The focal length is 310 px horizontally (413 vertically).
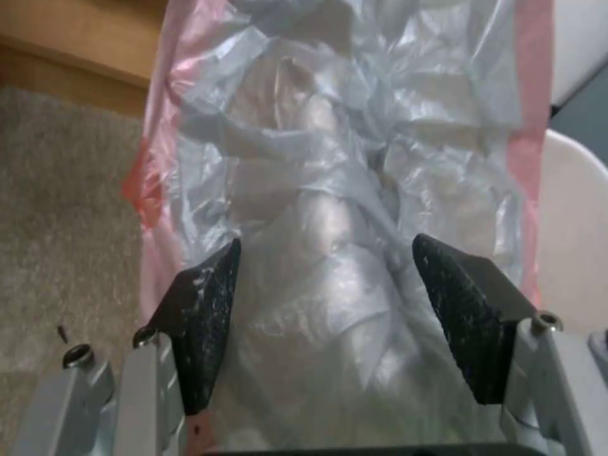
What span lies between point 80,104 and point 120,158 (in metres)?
0.071

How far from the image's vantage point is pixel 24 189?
34.5 cm

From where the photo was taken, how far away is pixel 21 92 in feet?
1.207

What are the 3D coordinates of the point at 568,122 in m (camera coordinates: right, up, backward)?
(0.459, 0.143, -0.531)

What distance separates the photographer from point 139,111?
407 mm

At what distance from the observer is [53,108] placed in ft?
1.237

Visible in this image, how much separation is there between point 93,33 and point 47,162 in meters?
0.128

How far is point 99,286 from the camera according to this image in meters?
0.351

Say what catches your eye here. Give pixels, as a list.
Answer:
- bag (330,158)

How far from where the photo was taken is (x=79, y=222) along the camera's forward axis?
361 mm

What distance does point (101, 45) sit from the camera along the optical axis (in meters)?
0.366

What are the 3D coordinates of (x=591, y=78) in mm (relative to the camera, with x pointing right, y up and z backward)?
(482, 193, -513)

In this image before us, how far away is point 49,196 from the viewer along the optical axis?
1.159ft

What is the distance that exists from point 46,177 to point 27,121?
5.7cm

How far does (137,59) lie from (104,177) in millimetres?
117
